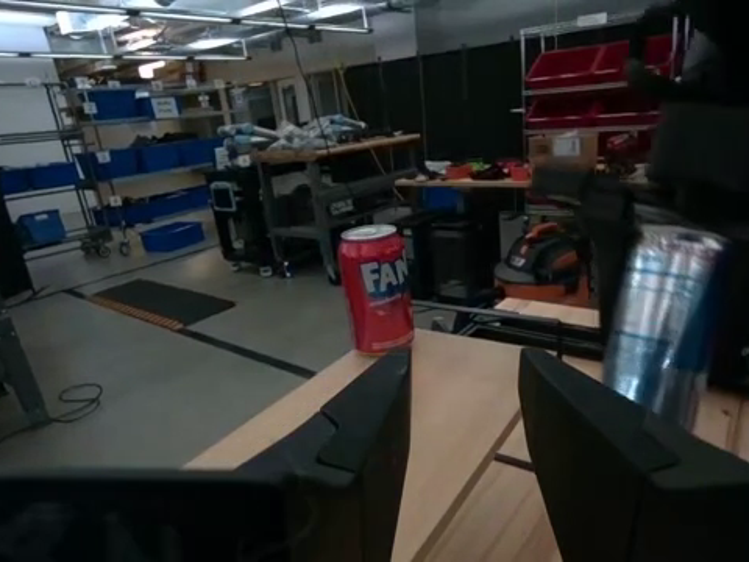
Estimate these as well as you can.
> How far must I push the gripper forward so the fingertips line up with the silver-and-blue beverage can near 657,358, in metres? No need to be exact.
About 0.13 metres.
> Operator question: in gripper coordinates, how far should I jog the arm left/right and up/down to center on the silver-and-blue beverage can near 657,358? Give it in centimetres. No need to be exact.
Right 11 centimetres, down 7 centimetres.
